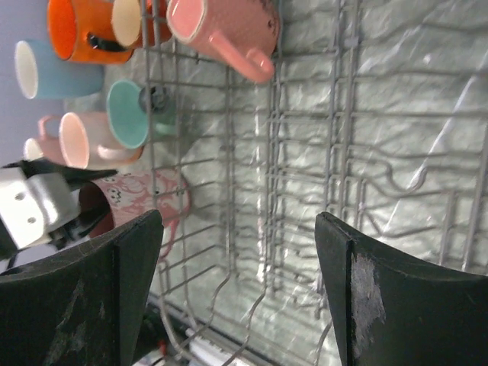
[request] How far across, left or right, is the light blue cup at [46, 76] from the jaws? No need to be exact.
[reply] left 29 cm
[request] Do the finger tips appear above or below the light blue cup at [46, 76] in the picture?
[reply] below
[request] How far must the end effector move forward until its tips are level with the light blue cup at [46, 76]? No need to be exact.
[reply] 31 cm
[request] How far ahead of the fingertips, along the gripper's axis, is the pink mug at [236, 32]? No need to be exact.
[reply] 17 cm
